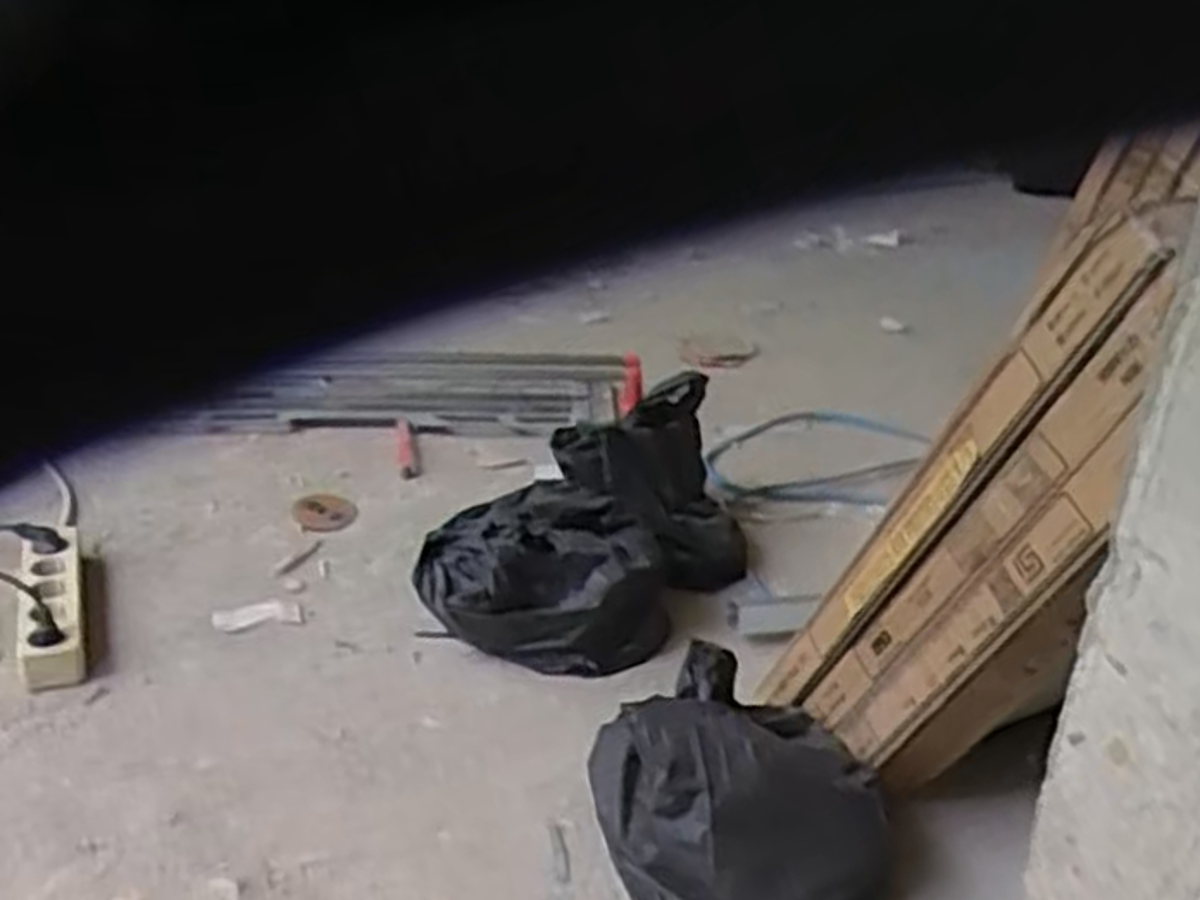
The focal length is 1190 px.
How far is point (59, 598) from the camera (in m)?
1.167
